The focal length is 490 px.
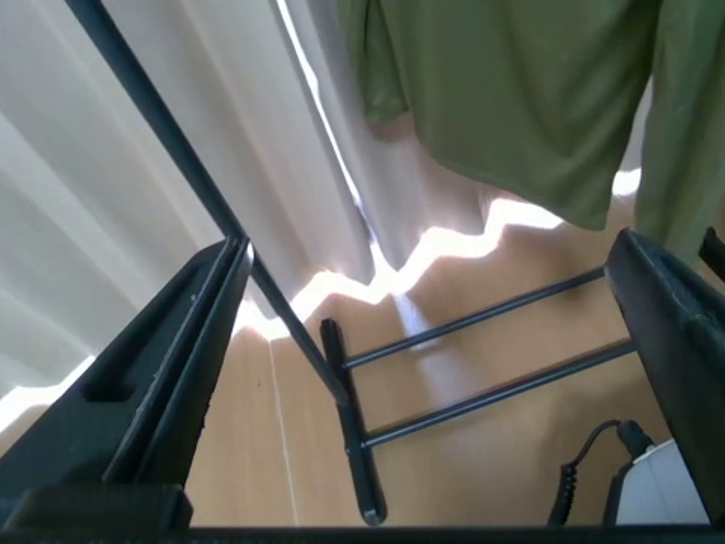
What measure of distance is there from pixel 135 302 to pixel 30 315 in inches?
6.35

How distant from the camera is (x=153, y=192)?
0.726m

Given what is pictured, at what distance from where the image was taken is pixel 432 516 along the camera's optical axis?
731 mm

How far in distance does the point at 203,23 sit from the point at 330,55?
153 mm

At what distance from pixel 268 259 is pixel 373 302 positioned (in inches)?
9.17

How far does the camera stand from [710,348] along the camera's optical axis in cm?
11.9

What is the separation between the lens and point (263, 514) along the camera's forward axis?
79.6cm

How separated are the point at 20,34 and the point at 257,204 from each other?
1.164 feet

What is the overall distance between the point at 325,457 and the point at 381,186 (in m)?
0.459

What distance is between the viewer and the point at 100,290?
844mm

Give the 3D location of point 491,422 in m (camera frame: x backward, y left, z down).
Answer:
(-0.792, -0.211, 0.246)

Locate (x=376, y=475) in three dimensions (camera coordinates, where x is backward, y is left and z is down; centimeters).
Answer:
(-78.6, -2.3, 32.6)

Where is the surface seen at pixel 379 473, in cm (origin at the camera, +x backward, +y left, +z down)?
(-78.8, -2.8, 32.4)

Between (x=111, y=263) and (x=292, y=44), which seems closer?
(x=292, y=44)

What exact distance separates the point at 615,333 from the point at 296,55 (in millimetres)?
675

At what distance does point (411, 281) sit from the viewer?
98.4cm

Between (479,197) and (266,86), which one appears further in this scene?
(479,197)

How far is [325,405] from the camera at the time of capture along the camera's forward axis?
88.2 centimetres

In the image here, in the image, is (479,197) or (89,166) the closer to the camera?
(89,166)

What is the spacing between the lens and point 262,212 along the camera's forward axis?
0.814m

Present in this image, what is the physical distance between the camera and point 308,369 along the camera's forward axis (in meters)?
0.934
